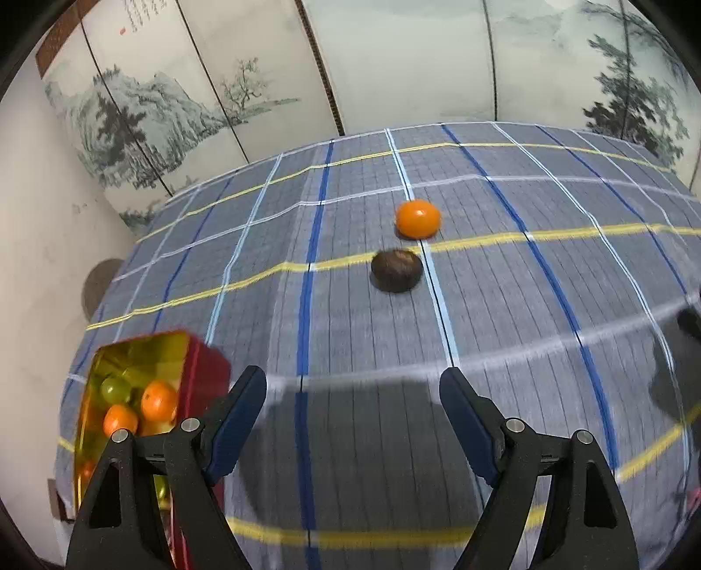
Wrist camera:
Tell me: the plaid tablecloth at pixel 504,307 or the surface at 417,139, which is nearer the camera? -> That's the plaid tablecloth at pixel 504,307.
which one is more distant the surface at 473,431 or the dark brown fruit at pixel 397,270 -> The dark brown fruit at pixel 397,270 is the more distant one.
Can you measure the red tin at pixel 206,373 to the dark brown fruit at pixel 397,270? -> About 15.7 cm apart.
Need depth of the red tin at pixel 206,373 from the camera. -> It's about 16.9 cm away.
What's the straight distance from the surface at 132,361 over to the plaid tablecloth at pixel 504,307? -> They're about 35.7 cm apart.
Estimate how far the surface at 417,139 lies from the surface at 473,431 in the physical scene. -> Close to 43.0 cm.
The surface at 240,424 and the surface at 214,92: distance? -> Around 116.1 cm.
